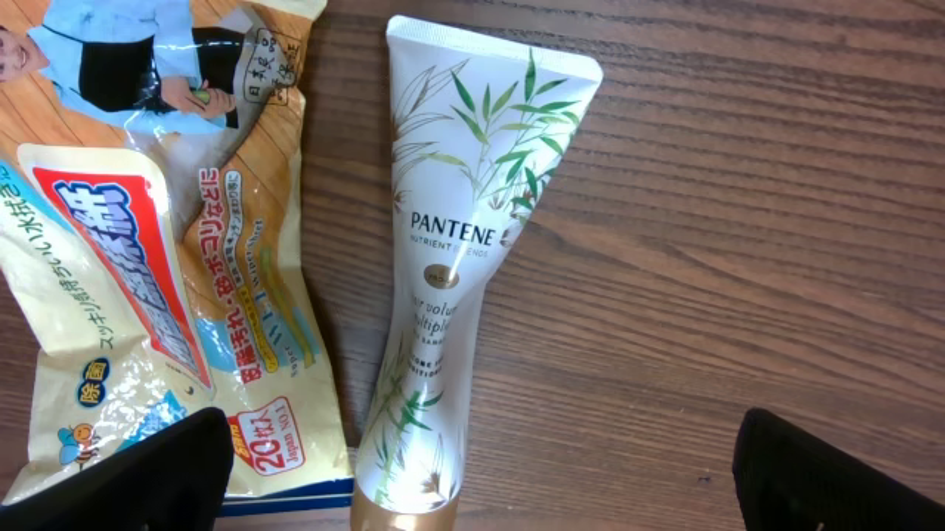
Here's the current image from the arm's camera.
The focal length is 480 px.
the tube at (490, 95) approach-axis distance ahead of gripper (cm) ... 10.2
gripper approach distance the packet at (149, 208) (cm) ... 6.7
the tube alignment move from the gripper's centerline (cm; count right and up as positive) ... (0.6, 5.3)
gripper line-up move for the packet at (149, 208) (cm; positive means right and up) ... (-9.8, 2.4)
